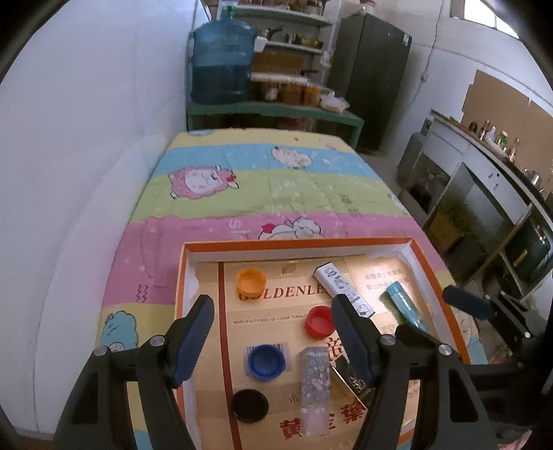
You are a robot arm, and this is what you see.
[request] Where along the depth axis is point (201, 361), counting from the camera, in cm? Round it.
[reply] Point (201, 361) sits about 15 centimeters away.
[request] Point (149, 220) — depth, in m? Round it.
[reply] The camera is 0.26 meters from point (149, 220).
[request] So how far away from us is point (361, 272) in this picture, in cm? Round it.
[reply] I'd say 24 centimeters.
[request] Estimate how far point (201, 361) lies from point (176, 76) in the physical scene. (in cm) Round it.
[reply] About 72 centimeters apart.
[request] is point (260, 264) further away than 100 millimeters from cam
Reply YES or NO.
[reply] YES
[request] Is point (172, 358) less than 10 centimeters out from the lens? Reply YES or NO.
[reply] YES
